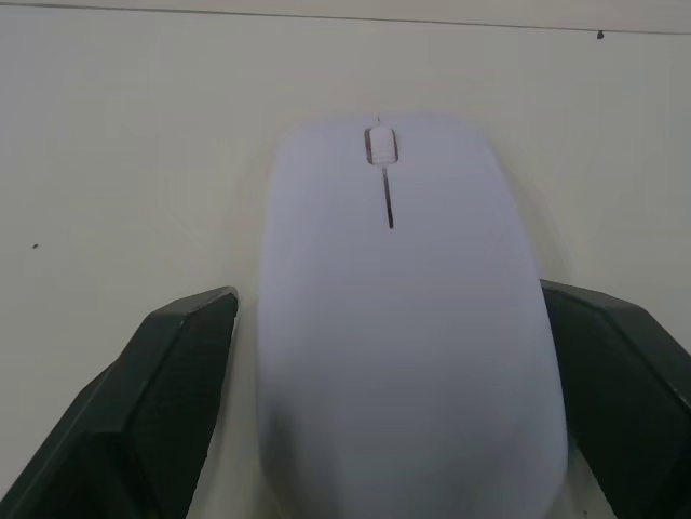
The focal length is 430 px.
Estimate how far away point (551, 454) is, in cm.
7.1
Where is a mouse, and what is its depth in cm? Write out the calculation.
Location: (405, 325)
Endpoints: (258, 317), (547, 317)
Size in pixels = 547 - 258 = 289 px
Actual size ≈ 5.5 cm
Depth = focal length × actual size / size in pixels = 430 × 5.5 / 289 = 8.2 cm
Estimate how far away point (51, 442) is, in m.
0.060
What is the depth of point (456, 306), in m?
0.079
